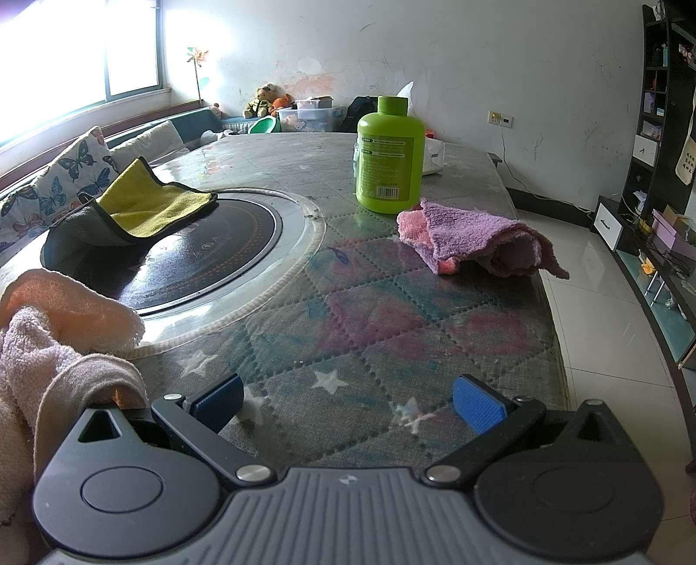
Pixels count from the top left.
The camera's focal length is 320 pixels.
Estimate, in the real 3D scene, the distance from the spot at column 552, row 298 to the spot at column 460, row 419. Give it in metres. Looks like 1.49 m.
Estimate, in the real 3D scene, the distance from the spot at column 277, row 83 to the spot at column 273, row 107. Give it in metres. Looks like 0.21 m.
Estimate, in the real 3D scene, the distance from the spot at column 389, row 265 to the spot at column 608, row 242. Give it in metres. Looks like 2.30 m.
